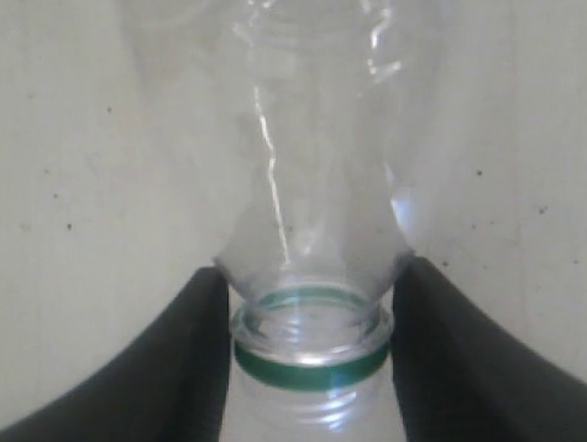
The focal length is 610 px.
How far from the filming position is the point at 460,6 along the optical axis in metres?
0.12

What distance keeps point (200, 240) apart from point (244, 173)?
0.02 m

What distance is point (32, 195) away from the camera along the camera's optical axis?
16.1 centimetres

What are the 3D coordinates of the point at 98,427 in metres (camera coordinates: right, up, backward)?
(-0.021, -0.023, -0.069)

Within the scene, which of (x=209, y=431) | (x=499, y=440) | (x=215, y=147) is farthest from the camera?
(x=215, y=147)

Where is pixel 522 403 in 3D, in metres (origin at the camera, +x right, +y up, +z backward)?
(0.027, -0.021, -0.072)

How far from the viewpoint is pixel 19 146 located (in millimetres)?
160

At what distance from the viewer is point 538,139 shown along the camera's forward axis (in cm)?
11.8

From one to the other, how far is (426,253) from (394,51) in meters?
0.04

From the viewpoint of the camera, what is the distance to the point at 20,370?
17.1 cm

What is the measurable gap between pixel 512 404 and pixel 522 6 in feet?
0.26

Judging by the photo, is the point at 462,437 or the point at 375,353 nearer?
the point at 462,437

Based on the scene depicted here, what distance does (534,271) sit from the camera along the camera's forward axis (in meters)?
0.12

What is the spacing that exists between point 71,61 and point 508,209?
10.9 centimetres

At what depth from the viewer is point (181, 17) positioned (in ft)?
0.44

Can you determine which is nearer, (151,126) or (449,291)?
(449,291)

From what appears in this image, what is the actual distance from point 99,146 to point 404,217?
0.08 metres

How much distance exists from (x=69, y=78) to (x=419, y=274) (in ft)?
0.33

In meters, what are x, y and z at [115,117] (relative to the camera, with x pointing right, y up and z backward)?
(-0.044, 0.025, -0.149)

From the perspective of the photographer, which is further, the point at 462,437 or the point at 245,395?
the point at 245,395

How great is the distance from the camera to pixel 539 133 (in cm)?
11.8

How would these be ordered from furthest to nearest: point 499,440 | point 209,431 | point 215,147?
point 215,147, point 209,431, point 499,440

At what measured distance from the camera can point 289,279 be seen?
0.422 ft
